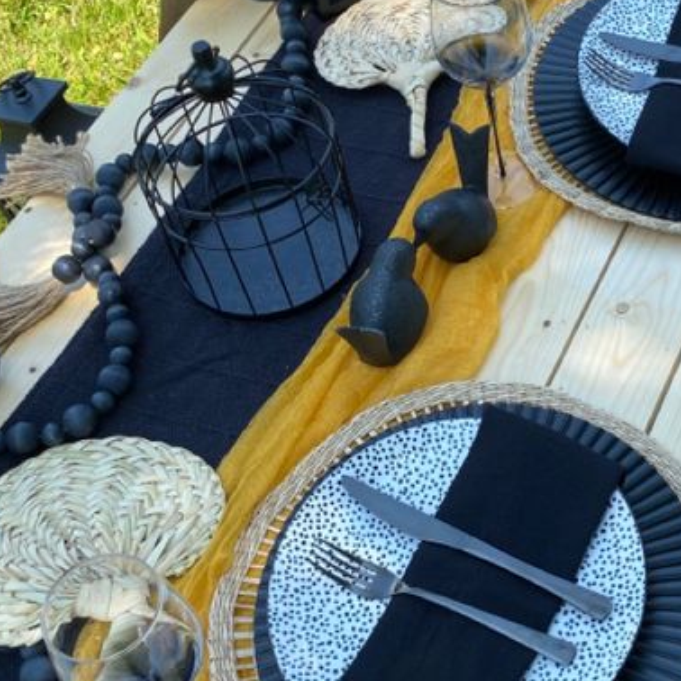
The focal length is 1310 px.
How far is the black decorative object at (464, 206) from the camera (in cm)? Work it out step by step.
Edge pixels: (487, 127), (435, 254)
Physical span ≈ 15.8 cm
Span in pixels = √((487 - 435)² + (254 - 127)²) = 137 px
Depth = focal length · physical span / span in pixels = 1310 · 15.8 / 137 = 151.1 cm
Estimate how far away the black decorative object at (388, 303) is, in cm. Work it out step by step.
Edge pixels: (415, 246), (351, 348)
Physical span ≈ 13.0 cm
Span in pixels = √((415 - 351)² + (348 - 246)²) = 120 px
Depth = focal length · physical span / span in pixels = 1310 · 13.0 / 120 = 141.9 cm
